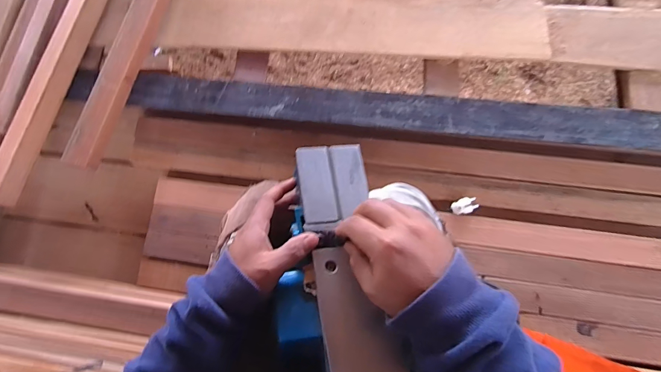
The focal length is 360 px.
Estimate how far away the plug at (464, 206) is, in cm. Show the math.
Edges: (450, 206), (479, 206)
Physical size ≈ 7.2 cm
Apparent size = 479 − 450 = 29 px
Depth = focal length × physical size ÷ apparent size = 360 × 7.2 ÷ 29 = 89.4 cm
